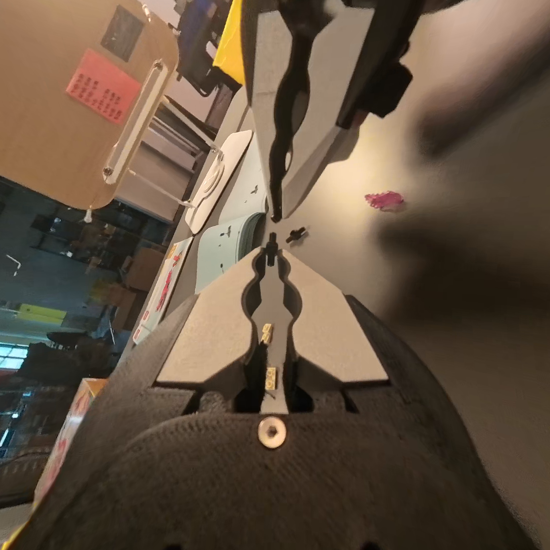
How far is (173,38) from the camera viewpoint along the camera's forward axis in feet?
1.275

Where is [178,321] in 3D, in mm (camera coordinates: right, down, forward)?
(-35, 17, 83)

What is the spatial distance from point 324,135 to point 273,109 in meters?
0.037

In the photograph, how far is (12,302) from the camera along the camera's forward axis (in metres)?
3.765

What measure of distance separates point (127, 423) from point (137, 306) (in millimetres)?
3125

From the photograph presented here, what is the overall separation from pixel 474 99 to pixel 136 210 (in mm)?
4627

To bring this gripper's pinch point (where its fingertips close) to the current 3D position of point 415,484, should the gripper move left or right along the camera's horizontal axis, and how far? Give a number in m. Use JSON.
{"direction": "right", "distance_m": 0.026}

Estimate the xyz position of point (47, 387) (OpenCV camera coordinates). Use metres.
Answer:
(-3.361, 1.654, 3.403)

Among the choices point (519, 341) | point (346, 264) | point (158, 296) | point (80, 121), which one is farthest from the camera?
point (158, 296)

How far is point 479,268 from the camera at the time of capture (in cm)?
11.5

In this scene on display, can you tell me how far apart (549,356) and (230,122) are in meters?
0.691

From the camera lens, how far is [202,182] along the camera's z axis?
22.34 inches

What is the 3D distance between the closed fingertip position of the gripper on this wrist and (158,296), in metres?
0.427

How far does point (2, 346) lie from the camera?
384.5 centimetres

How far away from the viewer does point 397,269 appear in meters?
0.145

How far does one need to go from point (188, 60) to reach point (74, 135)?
7.834 ft

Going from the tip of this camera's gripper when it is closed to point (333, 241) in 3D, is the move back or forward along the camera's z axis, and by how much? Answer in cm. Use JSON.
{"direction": "forward", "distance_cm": 4.0}

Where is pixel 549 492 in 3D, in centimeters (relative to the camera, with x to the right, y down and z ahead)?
(9.4, 7.5, 7.9)

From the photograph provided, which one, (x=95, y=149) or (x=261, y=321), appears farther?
(x=95, y=149)

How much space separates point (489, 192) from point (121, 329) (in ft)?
10.491

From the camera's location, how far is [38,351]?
2887 mm

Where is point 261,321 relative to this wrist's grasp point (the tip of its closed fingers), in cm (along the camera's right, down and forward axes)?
(-1.4, 6.1, 7.2)

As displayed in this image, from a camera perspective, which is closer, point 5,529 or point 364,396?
point 364,396

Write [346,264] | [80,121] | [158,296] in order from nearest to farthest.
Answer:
[346,264]
[80,121]
[158,296]

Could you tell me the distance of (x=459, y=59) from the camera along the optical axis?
0.166 meters

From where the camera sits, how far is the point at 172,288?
0.443 meters

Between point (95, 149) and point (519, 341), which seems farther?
point (95, 149)
